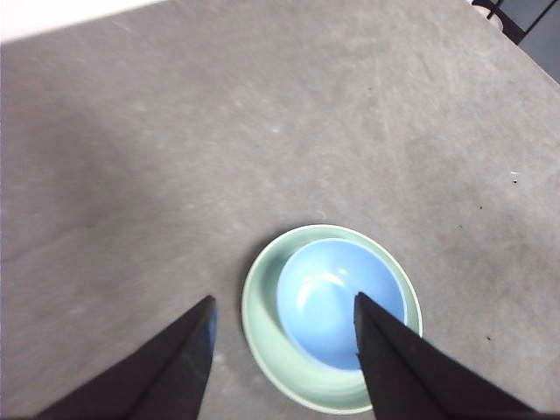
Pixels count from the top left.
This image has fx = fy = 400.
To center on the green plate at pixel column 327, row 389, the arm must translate right.
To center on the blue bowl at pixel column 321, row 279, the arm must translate right.
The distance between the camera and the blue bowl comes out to 18.2 inches.
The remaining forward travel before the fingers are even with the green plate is 8.5 inches.
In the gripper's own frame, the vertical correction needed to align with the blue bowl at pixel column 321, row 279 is 6.5 inches down.
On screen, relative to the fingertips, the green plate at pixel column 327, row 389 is lower.
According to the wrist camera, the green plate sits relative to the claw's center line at 9.7 inches down.
